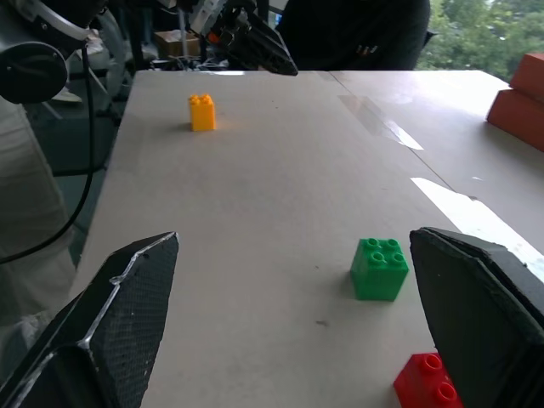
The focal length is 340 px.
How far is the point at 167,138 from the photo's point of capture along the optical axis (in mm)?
444

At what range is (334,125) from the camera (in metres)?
0.506

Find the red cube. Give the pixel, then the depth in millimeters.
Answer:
(428,382), 172 millimeters

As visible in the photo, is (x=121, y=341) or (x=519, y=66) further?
(x=519, y=66)

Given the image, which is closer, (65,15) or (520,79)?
(65,15)

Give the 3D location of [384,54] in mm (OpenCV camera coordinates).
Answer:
(311, -397, 882)

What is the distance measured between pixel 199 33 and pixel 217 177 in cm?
15.2

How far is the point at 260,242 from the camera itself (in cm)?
29.9

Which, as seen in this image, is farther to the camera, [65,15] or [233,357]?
[65,15]

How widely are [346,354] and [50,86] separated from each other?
13.99 inches

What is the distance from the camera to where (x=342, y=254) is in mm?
291

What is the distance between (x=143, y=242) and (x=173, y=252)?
14 mm

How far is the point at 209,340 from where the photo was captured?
223 millimetres

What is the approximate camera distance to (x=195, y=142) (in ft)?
1.436

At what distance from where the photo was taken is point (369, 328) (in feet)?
0.771

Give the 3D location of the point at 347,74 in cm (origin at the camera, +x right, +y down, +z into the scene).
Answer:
(17.6, -28.6, 73.4)

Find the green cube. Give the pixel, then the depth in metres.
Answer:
[379, 268], 0.234 metres

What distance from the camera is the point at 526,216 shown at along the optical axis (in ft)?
1.140

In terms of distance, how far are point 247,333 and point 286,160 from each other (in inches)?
9.27
